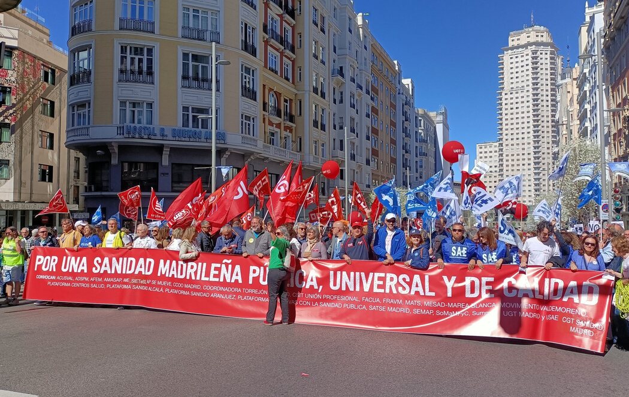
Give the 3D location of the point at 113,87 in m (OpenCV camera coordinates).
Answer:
(-11.26, -6.23, 29.14)

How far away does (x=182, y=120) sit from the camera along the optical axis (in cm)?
3020

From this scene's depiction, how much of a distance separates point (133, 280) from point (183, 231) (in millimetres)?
1351

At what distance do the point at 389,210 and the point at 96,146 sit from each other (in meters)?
23.1

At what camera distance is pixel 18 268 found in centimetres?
1086

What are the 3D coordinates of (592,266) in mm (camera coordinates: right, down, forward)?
(4148, 1013, 7754)

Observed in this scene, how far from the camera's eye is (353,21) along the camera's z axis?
5662cm

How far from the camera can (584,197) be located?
15492mm

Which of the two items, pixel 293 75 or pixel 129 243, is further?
pixel 293 75

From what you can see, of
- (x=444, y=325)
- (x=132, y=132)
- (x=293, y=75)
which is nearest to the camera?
(x=444, y=325)

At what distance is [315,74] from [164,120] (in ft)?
59.2

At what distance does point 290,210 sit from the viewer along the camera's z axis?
41.8 feet

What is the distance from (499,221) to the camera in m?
9.39

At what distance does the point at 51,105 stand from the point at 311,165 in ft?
70.5

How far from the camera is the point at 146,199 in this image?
95.3 feet

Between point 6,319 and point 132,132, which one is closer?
point 6,319

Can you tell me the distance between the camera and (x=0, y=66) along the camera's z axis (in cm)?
707

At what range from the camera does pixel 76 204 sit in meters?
44.7

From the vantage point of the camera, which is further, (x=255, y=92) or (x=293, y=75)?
(x=293, y=75)

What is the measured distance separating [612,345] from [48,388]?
7373 mm

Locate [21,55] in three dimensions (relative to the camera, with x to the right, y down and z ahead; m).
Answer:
(-21.32, -10.39, 37.81)

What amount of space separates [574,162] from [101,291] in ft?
127

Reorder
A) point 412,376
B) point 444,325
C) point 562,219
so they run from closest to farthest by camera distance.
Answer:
point 412,376
point 444,325
point 562,219
